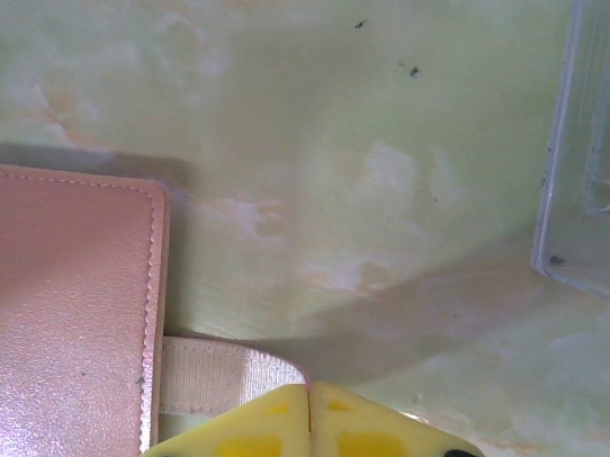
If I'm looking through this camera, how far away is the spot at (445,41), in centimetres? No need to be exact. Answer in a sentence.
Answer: The estimated depth of the spot at (445,41) from the camera is 10cm.
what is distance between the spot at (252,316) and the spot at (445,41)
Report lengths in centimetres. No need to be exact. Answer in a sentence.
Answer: The 3D distance between the spot at (252,316) and the spot at (445,41) comes to 8cm.
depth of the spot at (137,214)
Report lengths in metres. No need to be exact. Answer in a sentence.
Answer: The spot at (137,214) has a depth from the camera of 0.11m.
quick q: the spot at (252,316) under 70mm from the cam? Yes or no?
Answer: No
